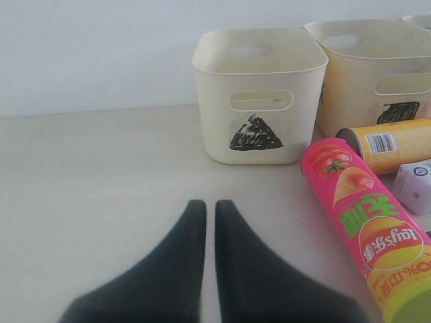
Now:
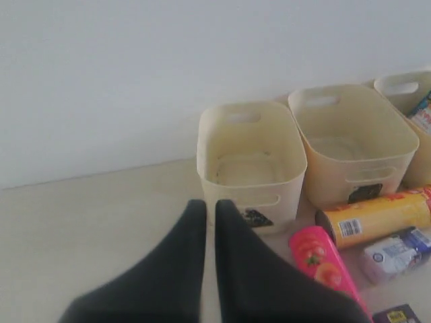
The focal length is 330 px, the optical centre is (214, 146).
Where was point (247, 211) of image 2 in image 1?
[250, 120]
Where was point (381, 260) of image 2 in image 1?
[425, 174]
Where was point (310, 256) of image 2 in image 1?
[330, 163]
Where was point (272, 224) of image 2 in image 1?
[281, 146]
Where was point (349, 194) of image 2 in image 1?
[378, 115]
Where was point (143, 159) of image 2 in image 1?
[134, 100]
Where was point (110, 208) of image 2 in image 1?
[87, 140]
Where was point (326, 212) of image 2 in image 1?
[350, 128]
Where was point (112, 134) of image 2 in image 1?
[100, 59]
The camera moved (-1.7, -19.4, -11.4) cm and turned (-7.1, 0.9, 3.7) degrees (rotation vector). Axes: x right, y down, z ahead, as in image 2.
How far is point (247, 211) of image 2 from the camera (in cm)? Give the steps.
Same point in image 1: (250, 120)
Lens distortion: small
With the camera's turn undone = (250, 120) rotated by (7.1, -0.9, -3.7) degrees = (242, 76)
Parallax in y = 76 - 211 = -135 px
Pixels from centre = 76 - 146 = -70 px
Depth = (focal length × move down - pixels from centre × move ahead) / parallax = (330 × (-19.4) - (-70) × (-11.4)) / (-135) = (-6402 - 798) / (-135) = -7200 / (-135) = 53.3 cm
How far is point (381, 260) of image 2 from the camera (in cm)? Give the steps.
Same point in image 1: (425, 174)
Lens distortion: small
With the camera's turn undone = (425, 174) rotated by (7.1, -0.9, -3.7) degrees = (418, 120)
Parallax in y = 120 - 260 = -140 px
Pixels from centre = 120 - 146 = -26 px
Depth = (focal length × move down - pixels from centre × move ahead) / parallax = (330 × (-19.4) - (-26) × (-11.4)) / (-140) = (-6402 - 296.4) / (-140) = -6698.4 / (-140) = 47.8 cm
